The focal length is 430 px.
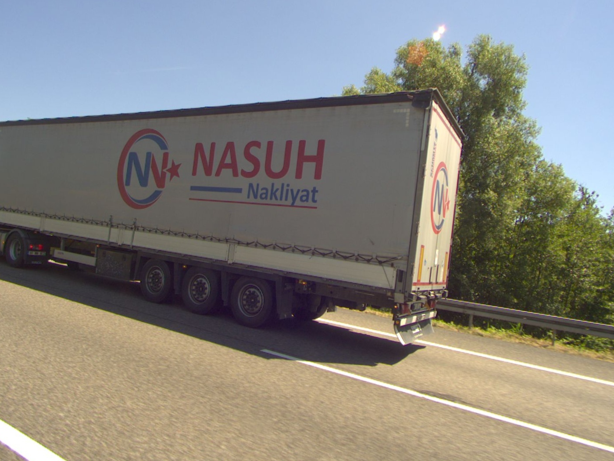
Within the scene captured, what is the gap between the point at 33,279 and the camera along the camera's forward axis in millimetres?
10337

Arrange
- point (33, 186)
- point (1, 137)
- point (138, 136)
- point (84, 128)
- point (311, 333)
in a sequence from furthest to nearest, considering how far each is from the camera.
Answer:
1. point (1, 137)
2. point (33, 186)
3. point (84, 128)
4. point (138, 136)
5. point (311, 333)

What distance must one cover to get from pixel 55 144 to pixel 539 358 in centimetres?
1274

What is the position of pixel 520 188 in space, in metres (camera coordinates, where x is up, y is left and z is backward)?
(2.22, -11.74, -24.36)

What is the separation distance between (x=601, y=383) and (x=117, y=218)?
10117 millimetres

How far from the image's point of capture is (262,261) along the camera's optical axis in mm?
7872

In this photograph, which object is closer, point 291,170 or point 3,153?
point 291,170

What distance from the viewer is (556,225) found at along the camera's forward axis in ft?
81.3

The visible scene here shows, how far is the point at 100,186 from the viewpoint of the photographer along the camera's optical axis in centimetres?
1042

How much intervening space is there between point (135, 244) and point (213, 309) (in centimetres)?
225

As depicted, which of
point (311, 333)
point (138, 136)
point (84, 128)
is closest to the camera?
point (311, 333)

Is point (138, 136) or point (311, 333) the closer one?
point (311, 333)

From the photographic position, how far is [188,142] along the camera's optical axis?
904cm

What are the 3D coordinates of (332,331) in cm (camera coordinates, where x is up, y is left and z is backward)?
(-199, -52, -879)

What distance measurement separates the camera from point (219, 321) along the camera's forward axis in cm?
824

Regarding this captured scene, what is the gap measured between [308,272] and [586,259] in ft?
72.7

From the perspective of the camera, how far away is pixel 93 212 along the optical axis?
1049 centimetres

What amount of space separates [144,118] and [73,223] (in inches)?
129

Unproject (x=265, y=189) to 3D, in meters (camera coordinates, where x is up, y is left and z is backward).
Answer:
(0.71, 0.76, -7.98)

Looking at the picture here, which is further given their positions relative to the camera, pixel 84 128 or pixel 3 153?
pixel 3 153

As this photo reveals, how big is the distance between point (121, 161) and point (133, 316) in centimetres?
419

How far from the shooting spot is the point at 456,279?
619 cm

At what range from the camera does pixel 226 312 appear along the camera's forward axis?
8.22m
